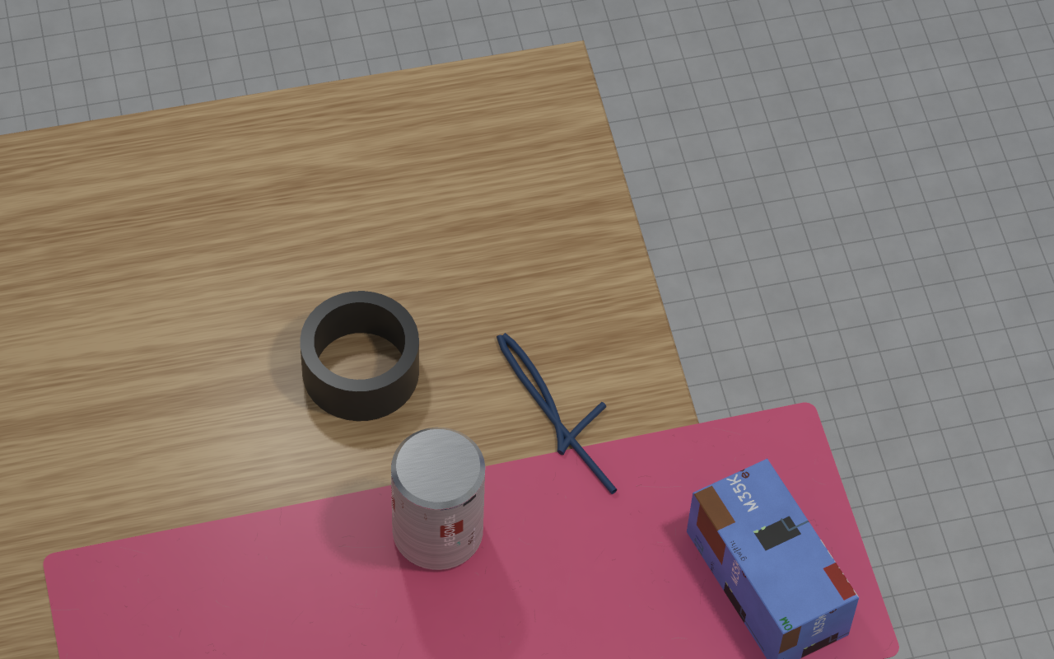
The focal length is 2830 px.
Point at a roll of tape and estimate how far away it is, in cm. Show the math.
Position in the image: (355, 320)
Opposite edges: (359, 291), (359, 420)
Apparent span = 420 − 291 = 129 px
Physical span ≈ 11.0 cm
Distance = focal length × physical span / apparent span = 2830 × 11.0 / 129 = 241.3 cm
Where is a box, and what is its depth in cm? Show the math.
Position in the image: (771, 563)
Opposite edges: (719, 480), (824, 645)
Apparent span = √((824 − 719)² + (645 − 480)²) = 196 px
Physical span ≈ 15.5 cm
Distance = focal length × physical span / apparent span = 2830 × 15.5 / 196 = 223.8 cm
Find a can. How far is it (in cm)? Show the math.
Position in the image: (437, 497)
Opposite edges: (392, 498), (483, 498)
Apparent span = 483 − 392 = 91 px
Physical span ≈ 7.2 cm
Distance = focal length × physical span / apparent span = 2830 × 7.2 / 91 = 223.9 cm
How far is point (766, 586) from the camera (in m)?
2.22
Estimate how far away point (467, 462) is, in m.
2.22
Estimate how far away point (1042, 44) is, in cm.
353.4
